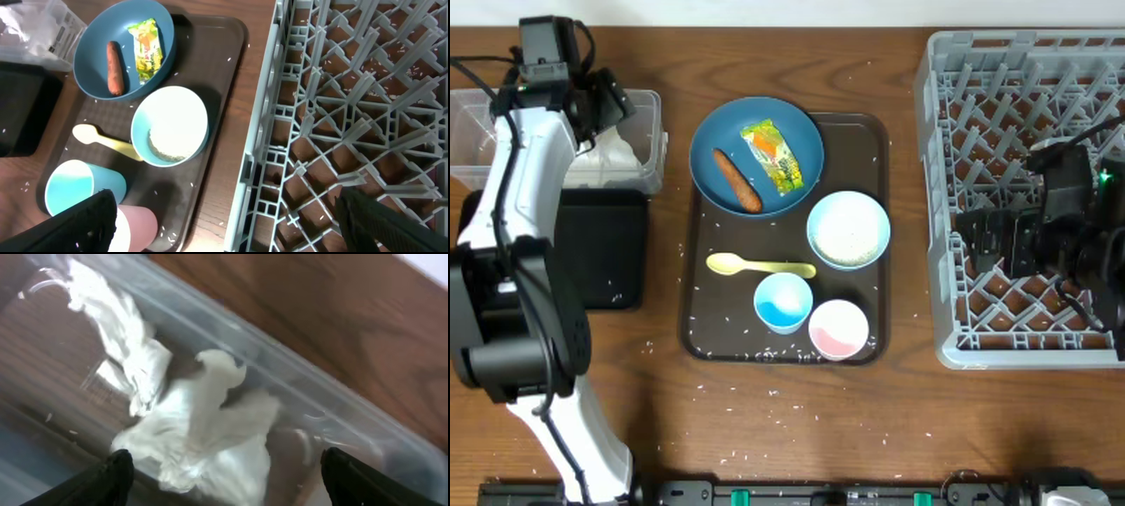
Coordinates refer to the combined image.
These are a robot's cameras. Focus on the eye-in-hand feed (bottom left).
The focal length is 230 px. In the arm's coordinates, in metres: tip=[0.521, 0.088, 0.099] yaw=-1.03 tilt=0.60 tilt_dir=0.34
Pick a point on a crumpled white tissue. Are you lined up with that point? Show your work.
Crumpled white tissue: pixel (203, 422)
Spot straight below the gripper: (211, 441)
Gap right in the image ≈ -0.005 m
Gap up in the image ≈ 0.013 m
Image right, in the arm's axes = (cos(yaw), sin(yaw)) = (cos(-1.03), sin(-1.03)) = (0.515, -0.857)
Image up, in the arm's axes = (-sin(yaw), cos(yaw)) = (0.857, 0.515)
Move = gap right × image right + gap up × image up = -0.005 × (0.515, -0.857) + 0.013 × (0.857, 0.515) = (0.009, 0.011) m
Target = tip + move = (0.521, 0.088) + (0.009, 0.011) = (0.530, 0.099) m
Distance to move = √(0.009² + 0.011²) = 0.014 m
Lined up (within 0.02 m)? 0.014 < 0.02, so yes
